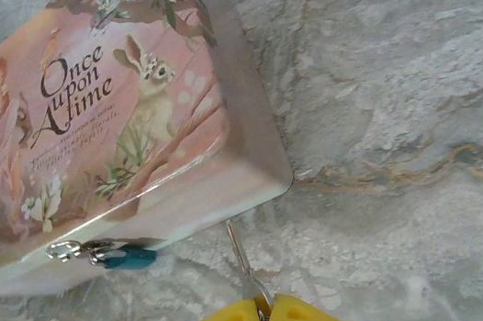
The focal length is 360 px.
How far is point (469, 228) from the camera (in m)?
0.180
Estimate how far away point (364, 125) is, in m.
0.218
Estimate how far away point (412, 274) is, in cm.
18.7
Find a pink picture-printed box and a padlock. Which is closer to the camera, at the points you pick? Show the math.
Pink picture-printed box: at (120, 118), depth ≈ 18.3 cm
Padlock: at (129, 258), depth ≈ 22.7 cm
Compare the depths: 18.3 < 22.7
Answer: pink picture-printed box
